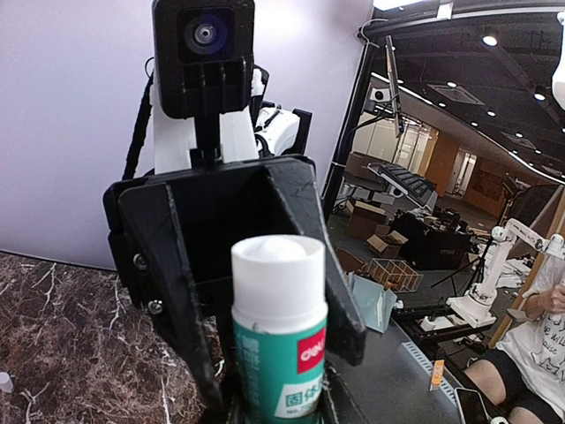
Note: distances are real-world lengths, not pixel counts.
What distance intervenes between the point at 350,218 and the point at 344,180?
3069mm

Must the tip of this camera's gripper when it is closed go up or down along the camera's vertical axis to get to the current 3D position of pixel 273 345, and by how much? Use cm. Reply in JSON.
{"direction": "up", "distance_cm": 2.5}

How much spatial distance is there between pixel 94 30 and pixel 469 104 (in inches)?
207.44

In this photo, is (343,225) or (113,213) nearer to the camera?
(113,213)

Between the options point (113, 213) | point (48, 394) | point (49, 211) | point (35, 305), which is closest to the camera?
point (113, 213)

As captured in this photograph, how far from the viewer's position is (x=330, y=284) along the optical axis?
0.267 ft

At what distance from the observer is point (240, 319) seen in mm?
64

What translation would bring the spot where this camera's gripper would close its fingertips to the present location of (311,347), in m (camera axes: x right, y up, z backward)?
(0.006, 0.024, 0.028)

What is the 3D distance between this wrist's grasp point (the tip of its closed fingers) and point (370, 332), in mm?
712

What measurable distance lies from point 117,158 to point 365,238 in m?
3.509

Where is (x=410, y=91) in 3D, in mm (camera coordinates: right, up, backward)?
(2264, 2031, -4434)

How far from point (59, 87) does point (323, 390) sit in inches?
30.78

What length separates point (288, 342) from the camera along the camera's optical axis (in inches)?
2.42

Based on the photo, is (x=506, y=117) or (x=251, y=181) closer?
(x=251, y=181)

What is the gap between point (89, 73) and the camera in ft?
1.827

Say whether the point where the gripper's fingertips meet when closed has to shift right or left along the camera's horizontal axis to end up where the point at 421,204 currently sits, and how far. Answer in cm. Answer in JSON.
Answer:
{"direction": "right", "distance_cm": 34.0}

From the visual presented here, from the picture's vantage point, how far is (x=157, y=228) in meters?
0.094

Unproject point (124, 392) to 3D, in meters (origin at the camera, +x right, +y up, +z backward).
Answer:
(-0.240, -0.285, -0.383)

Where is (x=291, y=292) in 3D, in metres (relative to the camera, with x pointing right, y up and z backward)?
(0.003, -0.016, -0.061)

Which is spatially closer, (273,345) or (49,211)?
(273,345)

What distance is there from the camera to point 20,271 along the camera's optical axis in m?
0.531

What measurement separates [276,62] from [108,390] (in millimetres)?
757

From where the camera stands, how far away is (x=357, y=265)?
285.5 centimetres

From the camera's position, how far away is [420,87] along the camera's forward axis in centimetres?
438.0

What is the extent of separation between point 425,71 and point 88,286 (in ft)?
16.466

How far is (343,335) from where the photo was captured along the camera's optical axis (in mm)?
76

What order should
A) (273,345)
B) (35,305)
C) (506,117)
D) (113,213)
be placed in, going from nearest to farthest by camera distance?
1. (273,345)
2. (113,213)
3. (35,305)
4. (506,117)
